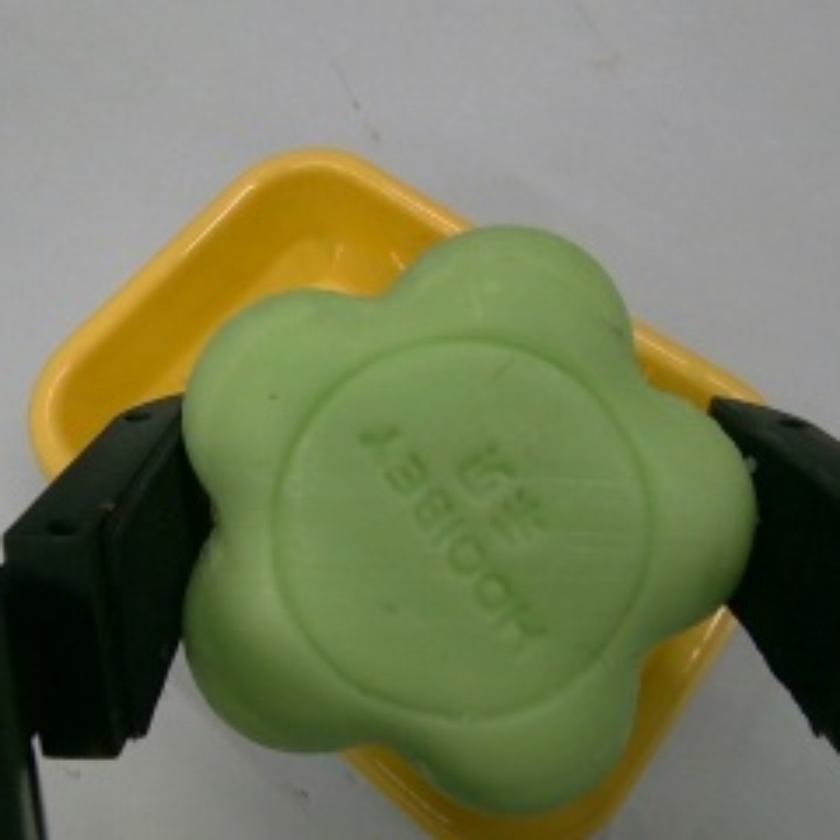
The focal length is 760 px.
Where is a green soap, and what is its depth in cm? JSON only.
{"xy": [484, 502], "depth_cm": 7.2}
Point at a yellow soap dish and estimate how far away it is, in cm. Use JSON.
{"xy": [313, 222], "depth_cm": 17.7}
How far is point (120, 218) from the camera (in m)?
0.21
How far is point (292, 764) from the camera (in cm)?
15.0
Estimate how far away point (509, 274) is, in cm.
7.6
